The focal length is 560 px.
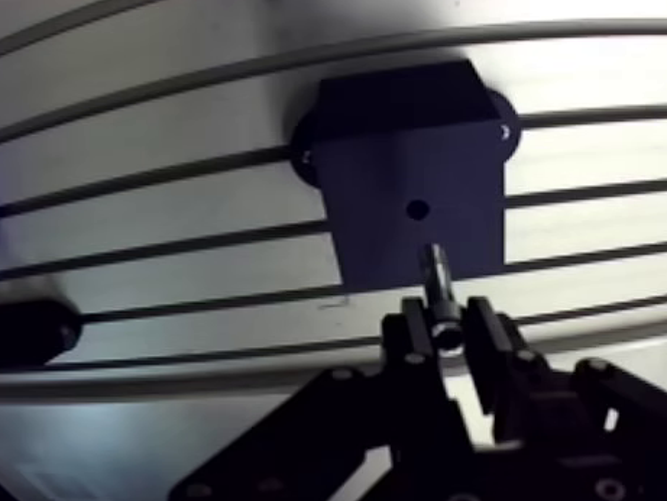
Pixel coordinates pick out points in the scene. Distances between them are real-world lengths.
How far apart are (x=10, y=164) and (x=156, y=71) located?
118 mm

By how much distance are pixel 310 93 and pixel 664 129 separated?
7.84 inches

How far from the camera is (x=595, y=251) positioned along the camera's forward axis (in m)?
0.325

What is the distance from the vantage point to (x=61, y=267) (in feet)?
1.141

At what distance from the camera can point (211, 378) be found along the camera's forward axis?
410mm

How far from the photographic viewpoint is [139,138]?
0.285 metres

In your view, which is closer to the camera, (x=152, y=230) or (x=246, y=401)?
(x=152, y=230)

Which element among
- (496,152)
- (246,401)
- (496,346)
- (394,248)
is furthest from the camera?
(246,401)

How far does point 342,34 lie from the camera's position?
0.248 meters

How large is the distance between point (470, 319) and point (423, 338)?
24 millimetres

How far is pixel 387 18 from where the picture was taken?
0.243 meters

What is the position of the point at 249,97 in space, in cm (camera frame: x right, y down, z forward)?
(-4.2, -7.7, 27.1)

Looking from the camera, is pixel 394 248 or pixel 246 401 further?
pixel 246 401

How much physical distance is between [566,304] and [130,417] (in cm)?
35.3

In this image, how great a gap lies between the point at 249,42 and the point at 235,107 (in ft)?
0.120

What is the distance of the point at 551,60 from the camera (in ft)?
0.825

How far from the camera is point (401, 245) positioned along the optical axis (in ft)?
0.777

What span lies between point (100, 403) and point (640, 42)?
1.499 ft

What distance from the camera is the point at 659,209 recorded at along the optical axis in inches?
11.93

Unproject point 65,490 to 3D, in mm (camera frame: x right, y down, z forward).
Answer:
(-305, 268, 533)

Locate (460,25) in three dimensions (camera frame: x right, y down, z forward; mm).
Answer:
(60, -107, 243)

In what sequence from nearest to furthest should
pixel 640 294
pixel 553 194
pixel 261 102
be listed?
pixel 261 102 → pixel 553 194 → pixel 640 294

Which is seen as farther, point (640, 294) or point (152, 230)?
point (640, 294)
